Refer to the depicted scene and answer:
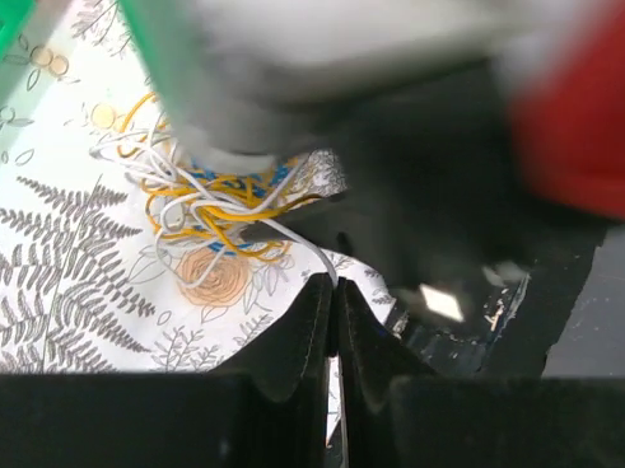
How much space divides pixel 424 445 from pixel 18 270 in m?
0.27

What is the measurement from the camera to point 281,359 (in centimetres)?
8.6

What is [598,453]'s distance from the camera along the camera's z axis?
0.100 ft

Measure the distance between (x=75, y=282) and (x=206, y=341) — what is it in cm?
7.6

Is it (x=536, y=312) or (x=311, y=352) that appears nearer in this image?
(x=311, y=352)

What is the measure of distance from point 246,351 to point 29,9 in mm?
194

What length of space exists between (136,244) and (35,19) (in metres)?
0.12

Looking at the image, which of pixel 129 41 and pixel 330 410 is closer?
pixel 330 410

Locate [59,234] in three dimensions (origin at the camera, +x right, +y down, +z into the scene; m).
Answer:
(-0.126, 0.000, 0.255)

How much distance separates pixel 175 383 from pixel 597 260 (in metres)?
0.40

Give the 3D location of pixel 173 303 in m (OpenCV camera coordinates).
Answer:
(-0.076, 0.038, 0.279)

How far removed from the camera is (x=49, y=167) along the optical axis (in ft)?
0.81

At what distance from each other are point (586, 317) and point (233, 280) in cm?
27.2

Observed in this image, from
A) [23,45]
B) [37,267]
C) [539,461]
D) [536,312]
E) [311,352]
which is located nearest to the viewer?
[539,461]

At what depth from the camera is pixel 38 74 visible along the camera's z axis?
239 mm

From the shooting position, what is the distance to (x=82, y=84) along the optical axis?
24.5cm

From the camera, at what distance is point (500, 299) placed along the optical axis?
0.35 m

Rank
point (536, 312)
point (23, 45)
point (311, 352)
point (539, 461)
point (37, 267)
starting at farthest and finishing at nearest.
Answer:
point (536, 312)
point (37, 267)
point (23, 45)
point (311, 352)
point (539, 461)

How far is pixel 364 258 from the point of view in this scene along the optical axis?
132mm

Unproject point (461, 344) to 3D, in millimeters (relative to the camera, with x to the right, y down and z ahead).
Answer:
(104, 77, 344)

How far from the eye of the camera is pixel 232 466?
0.03m

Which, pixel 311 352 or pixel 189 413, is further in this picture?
pixel 311 352

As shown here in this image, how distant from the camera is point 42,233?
25.3 centimetres
